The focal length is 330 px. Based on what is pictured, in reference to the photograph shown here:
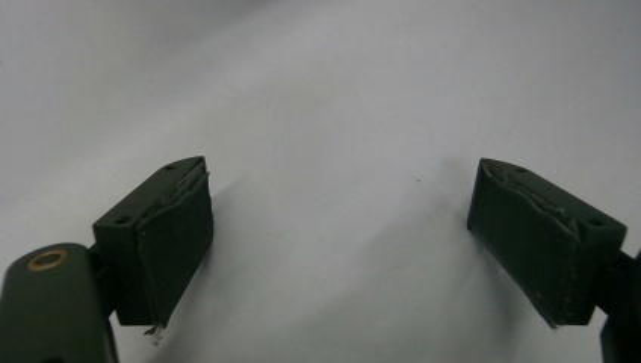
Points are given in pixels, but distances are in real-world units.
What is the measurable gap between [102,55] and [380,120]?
114mm

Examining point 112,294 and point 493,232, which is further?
point 493,232

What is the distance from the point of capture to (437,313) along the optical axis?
91 mm

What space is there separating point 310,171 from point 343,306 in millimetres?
43

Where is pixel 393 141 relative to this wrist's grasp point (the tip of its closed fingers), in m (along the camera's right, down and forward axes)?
(0.016, -0.016, 0.004)

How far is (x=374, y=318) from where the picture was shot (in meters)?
0.09

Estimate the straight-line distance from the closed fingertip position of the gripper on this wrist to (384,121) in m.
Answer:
0.03

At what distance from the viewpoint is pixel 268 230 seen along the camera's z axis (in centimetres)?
10.1

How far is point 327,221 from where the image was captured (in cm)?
10.3

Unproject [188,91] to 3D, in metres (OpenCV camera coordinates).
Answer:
(-0.050, -0.034, 0.124)

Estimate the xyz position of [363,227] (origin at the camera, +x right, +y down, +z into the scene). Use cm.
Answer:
(1.3, 1.4, 10.2)

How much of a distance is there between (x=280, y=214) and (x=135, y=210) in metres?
0.05

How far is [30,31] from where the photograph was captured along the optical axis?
13.6cm

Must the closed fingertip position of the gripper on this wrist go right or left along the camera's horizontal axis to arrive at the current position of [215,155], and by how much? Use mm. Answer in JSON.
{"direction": "left", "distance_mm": 46}

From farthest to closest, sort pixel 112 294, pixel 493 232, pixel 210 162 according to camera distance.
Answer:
pixel 210 162
pixel 493 232
pixel 112 294

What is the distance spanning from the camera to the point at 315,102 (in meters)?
0.12

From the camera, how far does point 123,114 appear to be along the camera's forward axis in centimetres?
11.9

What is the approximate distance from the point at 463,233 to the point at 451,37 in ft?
0.28

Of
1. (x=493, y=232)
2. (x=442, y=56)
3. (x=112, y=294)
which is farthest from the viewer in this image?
(x=442, y=56)

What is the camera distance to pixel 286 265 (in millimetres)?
97

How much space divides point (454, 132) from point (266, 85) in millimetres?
72

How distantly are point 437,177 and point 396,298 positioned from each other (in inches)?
1.66

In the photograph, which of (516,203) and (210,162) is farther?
(210,162)

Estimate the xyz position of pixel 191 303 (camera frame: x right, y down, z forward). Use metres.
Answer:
(-0.036, 0.034, 0.092)

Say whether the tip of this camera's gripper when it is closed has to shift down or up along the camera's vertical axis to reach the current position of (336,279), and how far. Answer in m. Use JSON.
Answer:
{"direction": "down", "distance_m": 0.026}

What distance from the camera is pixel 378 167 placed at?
0.11 meters

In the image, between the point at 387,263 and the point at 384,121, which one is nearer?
the point at 387,263
